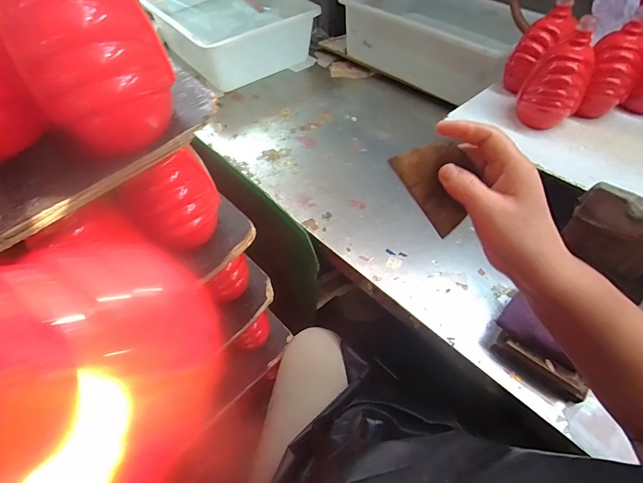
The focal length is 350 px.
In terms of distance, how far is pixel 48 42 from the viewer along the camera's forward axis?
18.5 cm

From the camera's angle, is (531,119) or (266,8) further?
(266,8)

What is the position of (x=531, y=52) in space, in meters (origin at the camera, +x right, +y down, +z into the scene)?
(0.404, -0.364, 0.678)

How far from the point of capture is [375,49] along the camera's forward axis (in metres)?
0.97

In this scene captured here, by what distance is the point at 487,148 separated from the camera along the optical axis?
0.28 metres

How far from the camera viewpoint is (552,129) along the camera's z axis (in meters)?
0.66

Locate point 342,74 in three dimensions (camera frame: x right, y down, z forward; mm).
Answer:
(62, -520, 1065)

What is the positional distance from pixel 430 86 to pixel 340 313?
0.63 m

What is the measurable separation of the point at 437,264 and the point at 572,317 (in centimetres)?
32.2

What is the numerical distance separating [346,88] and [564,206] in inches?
26.26

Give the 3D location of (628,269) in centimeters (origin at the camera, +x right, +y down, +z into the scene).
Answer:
(47.9, 4.3, 57.0)

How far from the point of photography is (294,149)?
33.13 inches

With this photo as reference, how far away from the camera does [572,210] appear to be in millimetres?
570

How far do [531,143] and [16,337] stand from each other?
0.75 metres

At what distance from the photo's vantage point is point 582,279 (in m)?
0.29

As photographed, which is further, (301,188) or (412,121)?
(412,121)

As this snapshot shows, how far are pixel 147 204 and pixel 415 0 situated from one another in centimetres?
133.6

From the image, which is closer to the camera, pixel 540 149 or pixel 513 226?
pixel 513 226

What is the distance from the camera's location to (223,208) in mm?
450

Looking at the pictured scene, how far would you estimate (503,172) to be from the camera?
11.03 inches

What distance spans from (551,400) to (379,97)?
77.1 cm

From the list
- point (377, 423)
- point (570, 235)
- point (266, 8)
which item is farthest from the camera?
point (266, 8)

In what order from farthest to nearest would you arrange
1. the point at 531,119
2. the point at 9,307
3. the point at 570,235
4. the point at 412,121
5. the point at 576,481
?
the point at 412,121 → the point at 531,119 → the point at 570,235 → the point at 576,481 → the point at 9,307
